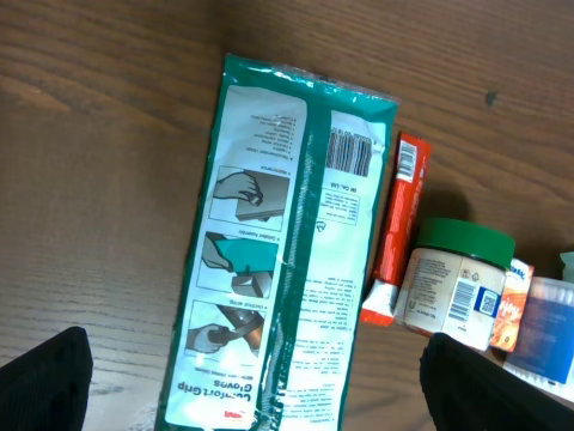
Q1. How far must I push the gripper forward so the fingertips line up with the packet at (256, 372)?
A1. approximately 0.124 metres

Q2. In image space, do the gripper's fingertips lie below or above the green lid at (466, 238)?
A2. below

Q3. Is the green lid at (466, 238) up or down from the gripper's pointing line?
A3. down

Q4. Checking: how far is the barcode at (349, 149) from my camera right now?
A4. approximately 0.293 metres

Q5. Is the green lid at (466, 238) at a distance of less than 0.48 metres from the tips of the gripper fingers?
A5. yes

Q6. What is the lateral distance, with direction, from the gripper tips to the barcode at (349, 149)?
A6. 0.067 metres to the right

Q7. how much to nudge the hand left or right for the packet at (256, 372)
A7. 0.003 metres to the left

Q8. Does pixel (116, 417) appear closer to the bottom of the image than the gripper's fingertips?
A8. yes

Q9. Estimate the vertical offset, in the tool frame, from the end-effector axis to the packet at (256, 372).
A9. 0.145 metres down

